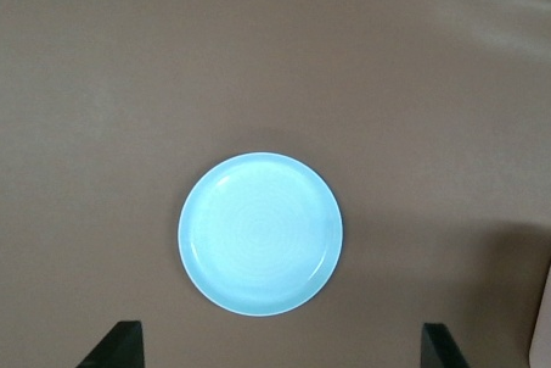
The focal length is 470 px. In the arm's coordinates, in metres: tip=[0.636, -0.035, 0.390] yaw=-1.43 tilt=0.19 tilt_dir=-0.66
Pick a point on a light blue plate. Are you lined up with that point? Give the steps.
Light blue plate: pixel (260, 226)
Spot straight below the gripper: (258, 240)
Offset right in the image: about 0.004 m
Offset up in the image: about 0.018 m
Image right, in the arm's axes = (cos(yaw), sin(yaw)) = (cos(-1.43), sin(-1.43)) = (0.140, -0.990)
Image up, in the arm's axes = (-sin(yaw), cos(yaw)) = (0.990, 0.140)
Move = offset right * image right + offset up * image up = 0.004 * (0.140, -0.990) + 0.018 * (0.990, 0.140) = (0.018, -0.001) m
Target = tip + move = (0.636, -0.035) + (0.018, -0.001) = (0.654, -0.036) m
Distance to move = sqrt(0.018^2 + (-0.001)^2) = 0.018 m
Lined up (within 0.02 m)? 0.018 < 0.02, so yes
